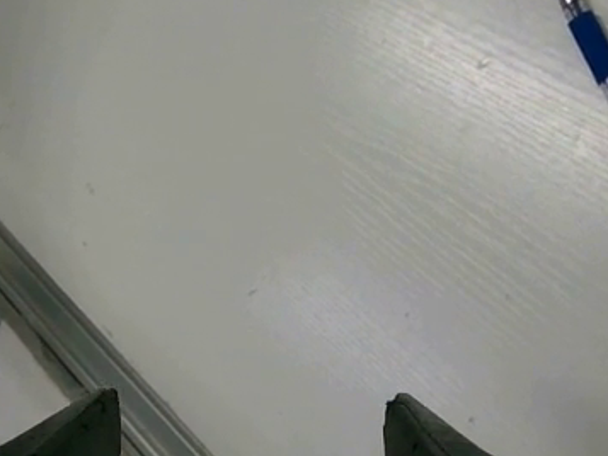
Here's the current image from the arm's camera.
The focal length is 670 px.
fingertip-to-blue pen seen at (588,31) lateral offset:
Right 13 cm.
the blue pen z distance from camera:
27 cm.
